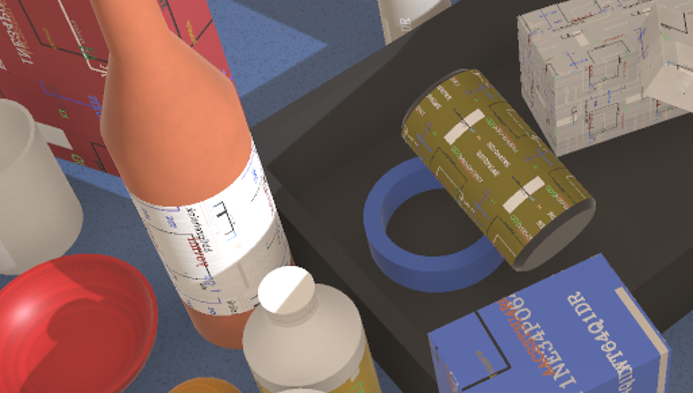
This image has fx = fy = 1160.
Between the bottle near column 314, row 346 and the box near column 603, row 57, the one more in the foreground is the bottle.
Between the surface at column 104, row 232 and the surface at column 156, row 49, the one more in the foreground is the surface at column 156, row 49.
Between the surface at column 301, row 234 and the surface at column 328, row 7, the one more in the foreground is the surface at column 301, row 234.
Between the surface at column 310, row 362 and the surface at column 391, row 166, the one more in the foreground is the surface at column 310, row 362.
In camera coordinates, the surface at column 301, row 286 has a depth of 60.6 cm.
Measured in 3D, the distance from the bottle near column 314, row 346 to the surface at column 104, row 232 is 27.7 cm.
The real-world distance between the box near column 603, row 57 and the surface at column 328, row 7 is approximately 27.7 cm.
